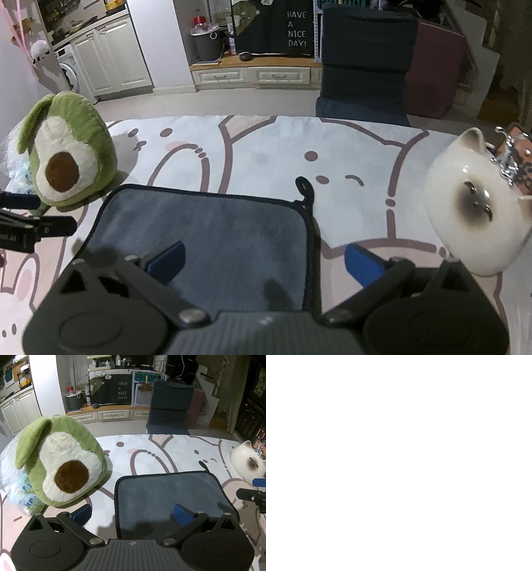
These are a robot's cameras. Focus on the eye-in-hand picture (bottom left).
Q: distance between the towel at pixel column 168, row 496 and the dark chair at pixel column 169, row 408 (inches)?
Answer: 36.5 in.
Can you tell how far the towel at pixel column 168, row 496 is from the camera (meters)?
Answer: 0.272 m.
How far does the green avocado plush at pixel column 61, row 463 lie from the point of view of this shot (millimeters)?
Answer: 198 mm.
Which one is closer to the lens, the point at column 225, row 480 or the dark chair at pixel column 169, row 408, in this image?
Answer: The point at column 225, row 480.
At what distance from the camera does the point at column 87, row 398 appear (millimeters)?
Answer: 1555 mm.
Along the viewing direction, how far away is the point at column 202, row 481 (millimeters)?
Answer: 303 mm.
